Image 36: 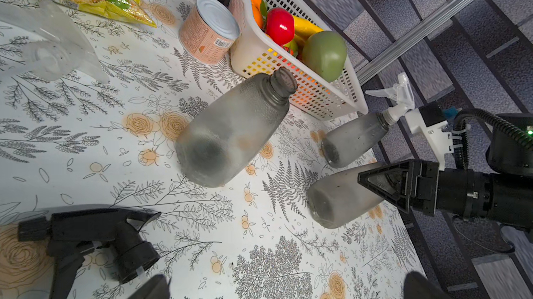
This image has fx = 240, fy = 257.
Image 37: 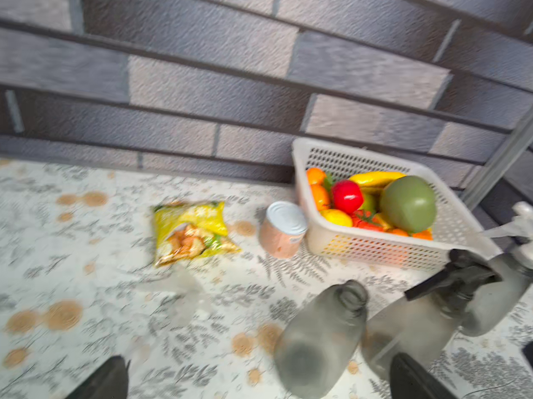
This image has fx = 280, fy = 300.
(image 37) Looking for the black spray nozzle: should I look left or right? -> right
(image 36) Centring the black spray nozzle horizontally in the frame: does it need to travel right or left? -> right
